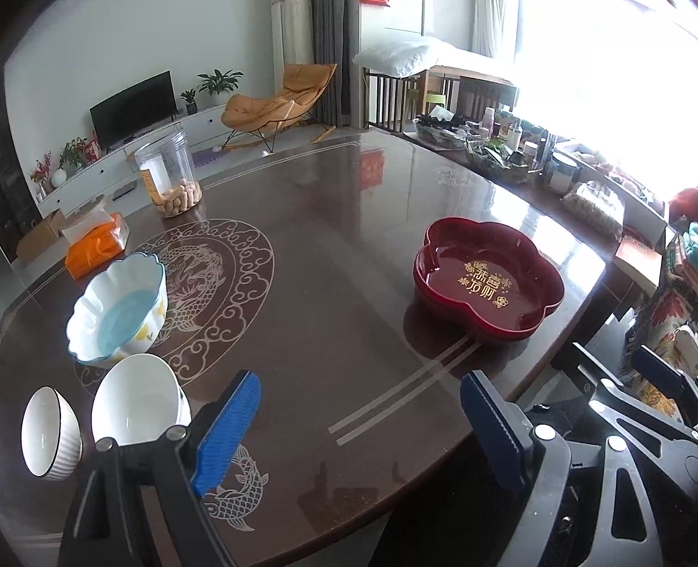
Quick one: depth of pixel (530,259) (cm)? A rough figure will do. Roughly 31 cm
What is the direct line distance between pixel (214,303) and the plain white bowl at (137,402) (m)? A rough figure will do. Roughly 0.16 m
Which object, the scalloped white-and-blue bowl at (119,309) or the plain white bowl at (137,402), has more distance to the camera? The scalloped white-and-blue bowl
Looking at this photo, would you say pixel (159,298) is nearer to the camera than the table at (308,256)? Yes
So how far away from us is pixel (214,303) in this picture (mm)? Roughly 325 mm
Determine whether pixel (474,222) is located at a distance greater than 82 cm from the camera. No
